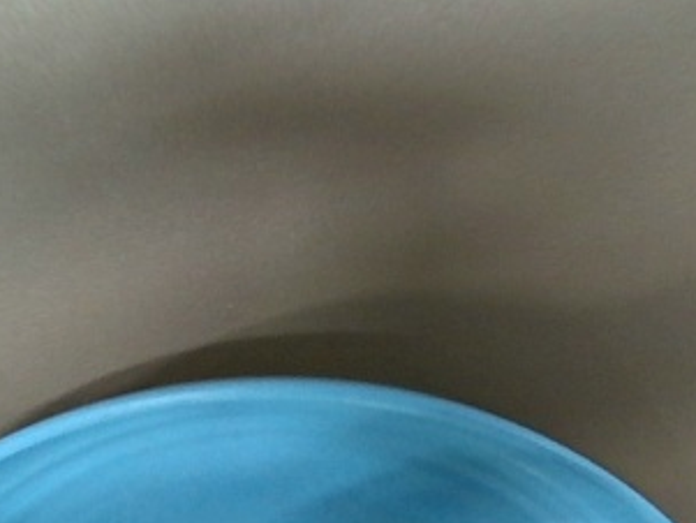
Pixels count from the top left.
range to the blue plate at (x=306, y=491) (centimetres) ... 16.6
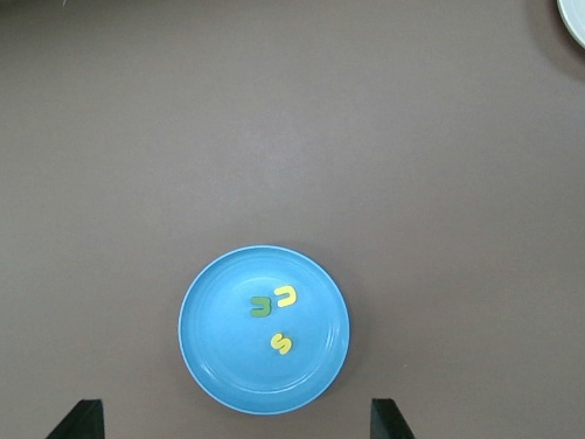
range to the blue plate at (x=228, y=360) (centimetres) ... 53.2
